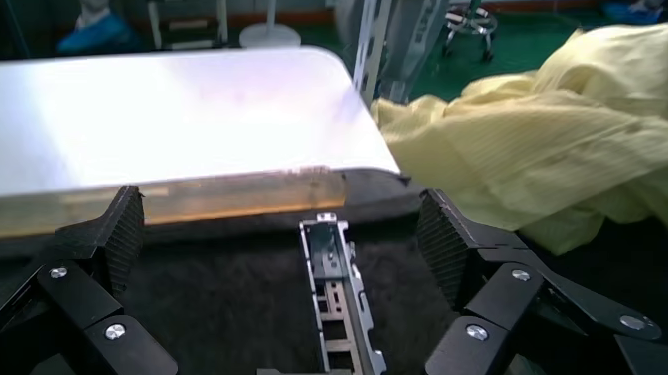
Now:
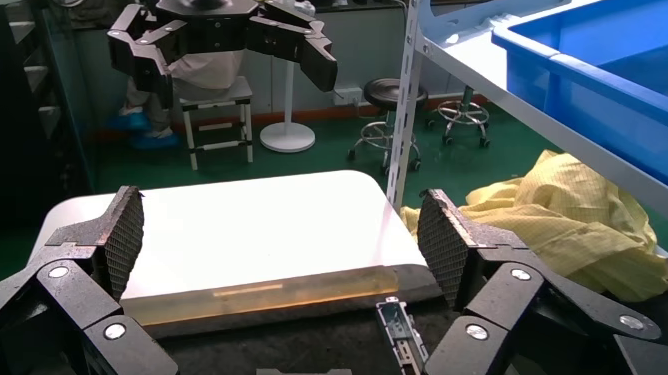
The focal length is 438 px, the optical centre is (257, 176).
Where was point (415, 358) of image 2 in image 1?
[350, 310]
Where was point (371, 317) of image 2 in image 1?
[292, 242]
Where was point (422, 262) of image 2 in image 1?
[387, 166]
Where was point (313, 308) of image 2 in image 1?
[203, 226]
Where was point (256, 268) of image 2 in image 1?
[140, 165]
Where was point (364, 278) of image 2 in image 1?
[294, 185]
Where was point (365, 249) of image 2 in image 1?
[308, 146]
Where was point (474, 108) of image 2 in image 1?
[481, 16]
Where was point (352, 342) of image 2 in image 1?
[254, 281]
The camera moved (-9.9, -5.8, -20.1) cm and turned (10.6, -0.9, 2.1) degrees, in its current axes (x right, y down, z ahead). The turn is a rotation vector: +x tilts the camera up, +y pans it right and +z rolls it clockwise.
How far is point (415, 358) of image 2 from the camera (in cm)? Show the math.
Match in image 1: (350, 310)
Lens distortion: small
With the camera's turn undone = (350, 310) rotated by (-10.6, 0.9, -2.1) degrees = (372, 402)
Shift in y = 402 - 358 = 44 px
Pixels from centre = 402 - 176 = 226 px
Depth = (focal length * move down - pixels from centre * move ahead) / shift = (438 * (-5.8) - 226 * (-20.1)) / 44 = (-2540.4 - (-4542.6)) / 44 = 2002.2 / 44 = 45.5 cm
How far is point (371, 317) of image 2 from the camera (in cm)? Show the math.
Match in image 1: (292, 242)
Lens distortion: small
With the camera's turn undone = (292, 242) rotated by (-10.6, 0.9, -2.1) degrees = (305, 327)
Shift in x = 305 - 371 = -66 px
Pixels from centre = 305 - 257 = 48 px
Depth = (focal length * move right - pixels from centre * move ahead) / shift = (438 * (-9.9) - 48 * (-20.1)) / (-66) = (-4336.2 - (-964.8)) / (-66) = -3371.4 / (-66) = 51.1 cm
